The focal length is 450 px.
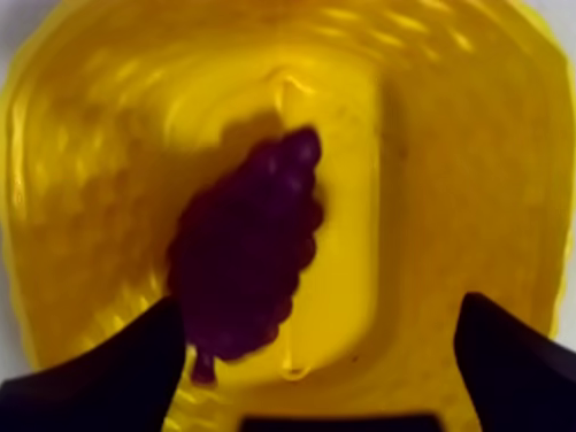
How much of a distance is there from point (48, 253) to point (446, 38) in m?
0.174

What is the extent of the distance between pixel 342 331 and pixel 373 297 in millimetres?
28

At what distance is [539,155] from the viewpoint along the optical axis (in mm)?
133

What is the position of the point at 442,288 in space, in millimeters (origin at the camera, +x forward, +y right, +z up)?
(210, 76, -36)

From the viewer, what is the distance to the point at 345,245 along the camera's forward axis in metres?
0.246

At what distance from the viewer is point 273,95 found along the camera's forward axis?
225 millimetres

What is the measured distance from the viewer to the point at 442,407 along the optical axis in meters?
0.196

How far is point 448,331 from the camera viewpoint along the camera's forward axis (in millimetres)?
204

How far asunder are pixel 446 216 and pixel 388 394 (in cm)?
11.1

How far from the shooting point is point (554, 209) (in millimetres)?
128

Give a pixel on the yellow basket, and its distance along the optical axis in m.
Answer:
[466,149], 0.178 m

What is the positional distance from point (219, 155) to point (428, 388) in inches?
6.52

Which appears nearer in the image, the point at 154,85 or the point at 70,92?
the point at 70,92

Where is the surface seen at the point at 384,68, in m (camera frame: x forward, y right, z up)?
(0.213, 0.048, 0.075)

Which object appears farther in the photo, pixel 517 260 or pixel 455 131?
pixel 455 131

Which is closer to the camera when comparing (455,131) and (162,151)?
(455,131)

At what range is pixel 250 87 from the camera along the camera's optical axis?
224 mm

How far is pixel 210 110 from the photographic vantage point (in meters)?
0.227
